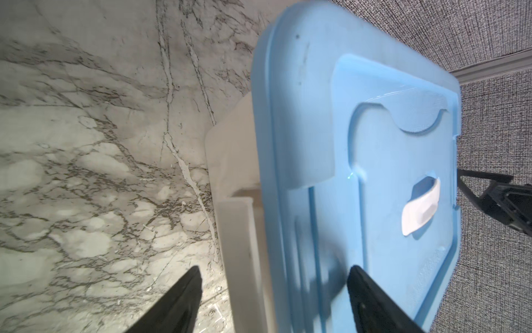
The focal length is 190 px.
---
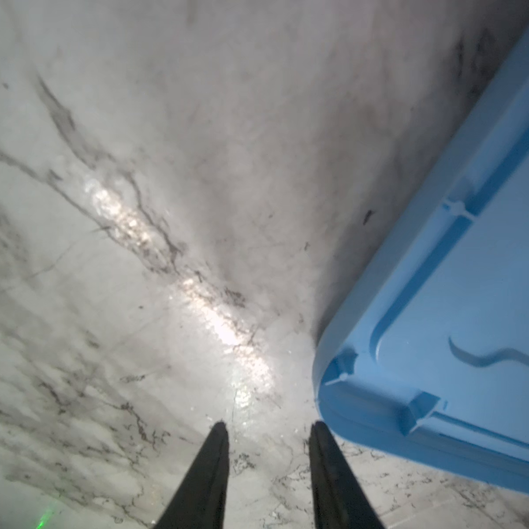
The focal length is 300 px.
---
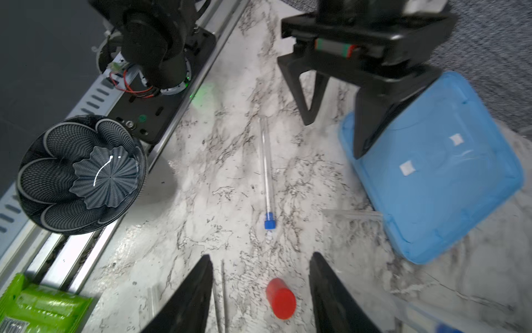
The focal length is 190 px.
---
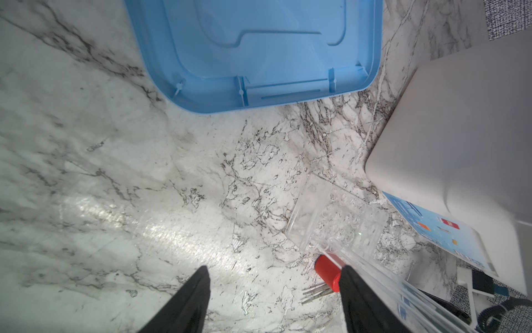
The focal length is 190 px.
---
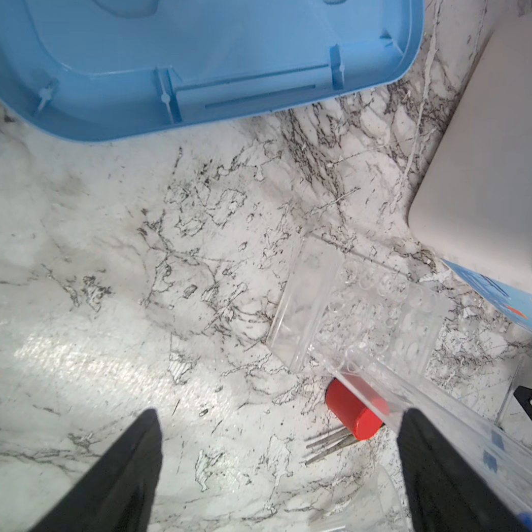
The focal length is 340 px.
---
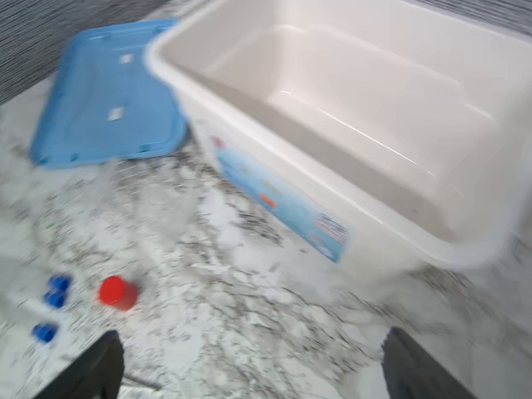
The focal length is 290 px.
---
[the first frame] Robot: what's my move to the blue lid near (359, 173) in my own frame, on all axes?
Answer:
right: 5 cm; up: 4 cm; forward: 2 cm
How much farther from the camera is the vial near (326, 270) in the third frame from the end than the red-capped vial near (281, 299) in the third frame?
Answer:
3 cm
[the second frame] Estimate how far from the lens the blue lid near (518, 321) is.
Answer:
11 cm
